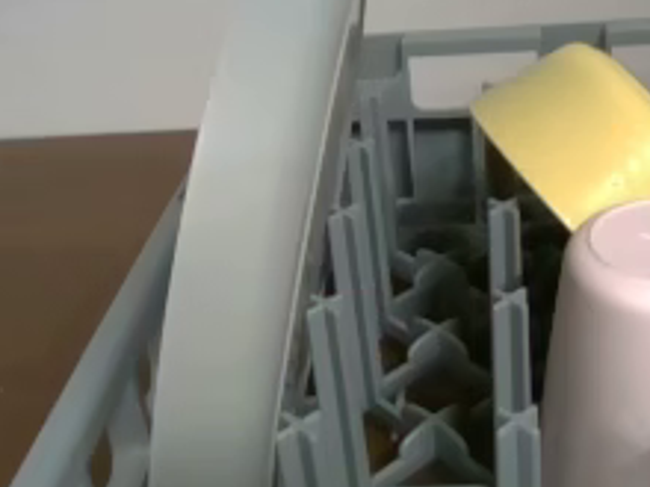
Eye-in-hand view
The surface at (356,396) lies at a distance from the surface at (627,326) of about 11.5 cm.
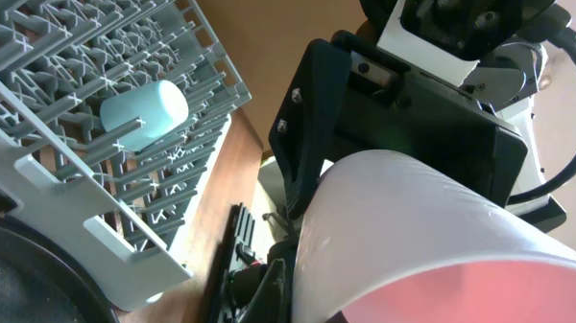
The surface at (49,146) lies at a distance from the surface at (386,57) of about 35.2 cm.
